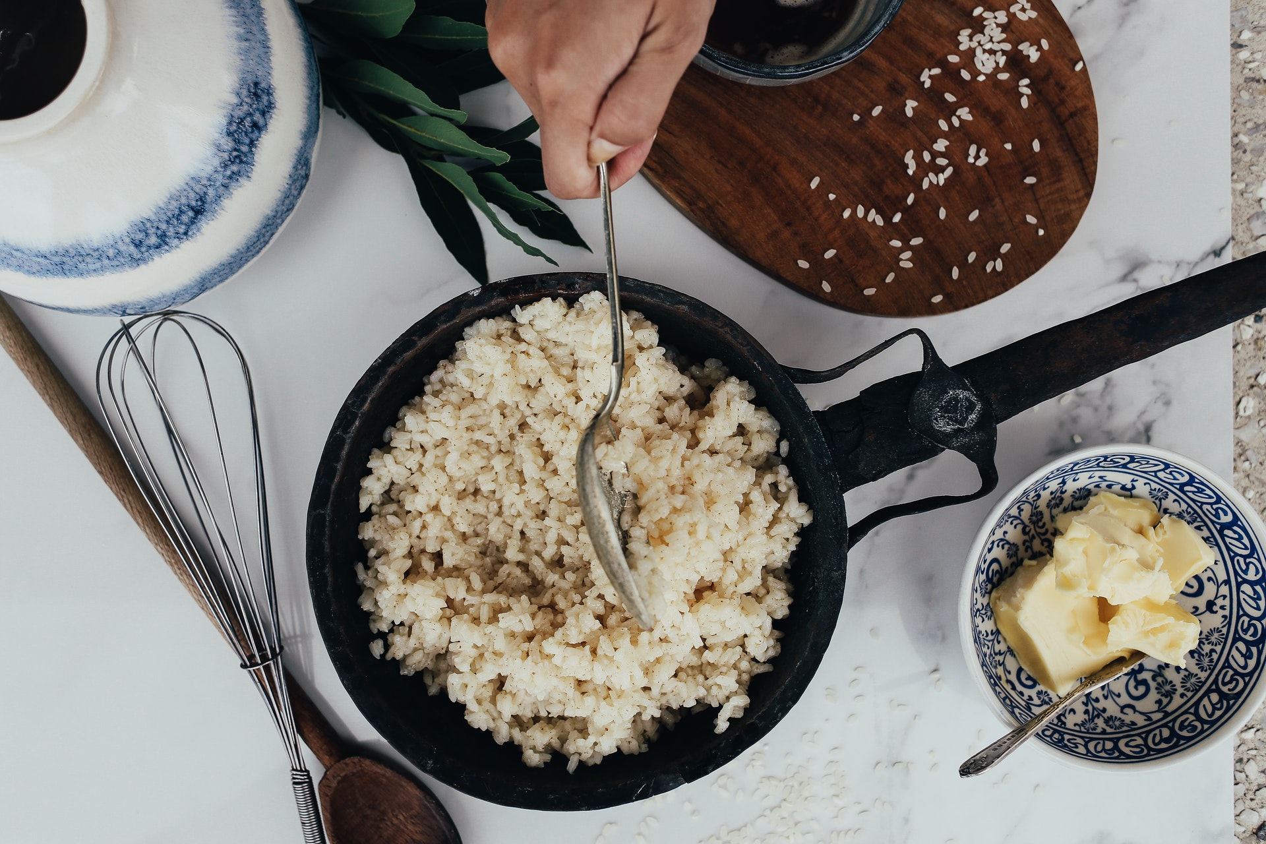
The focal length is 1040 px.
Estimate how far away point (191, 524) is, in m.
0.549
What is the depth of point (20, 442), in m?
0.543
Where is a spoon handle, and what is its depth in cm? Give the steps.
Position in the image: (613, 294)
Opposite edges: (605, 162), (608, 418)
Size in the image = sqrt((608 - 605)**2 + (418 - 162)**2) = 256 px
Physical size ~ 10.2 cm
Depth = focal length * physical size / size in the image = 1040 * 10.2 / 256 = 41.4 cm
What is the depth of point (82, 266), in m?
0.406
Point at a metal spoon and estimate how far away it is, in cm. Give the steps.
Position in the image: (587, 469)
Opposite edges: (602, 166), (645, 629)
Size in the image = sqrt((645 - 602)**2 + (629 - 166)**2) = 465 px
Physical size ~ 18.2 cm
Depth = focal length * physical size / size in the image = 1040 * 18.2 / 465 = 40.7 cm
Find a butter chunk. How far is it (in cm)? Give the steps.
Position in the image: (1051, 626)
Opposite edges: (1009, 577), (1090, 672)
Size in the image = sqrt((1090 - 1009)**2 + (672 - 577)**2) = 125 px
Physical size ~ 6.1 cm
Depth = focal length * physical size / size in the image = 1040 * 6.1 / 125 = 50.8 cm
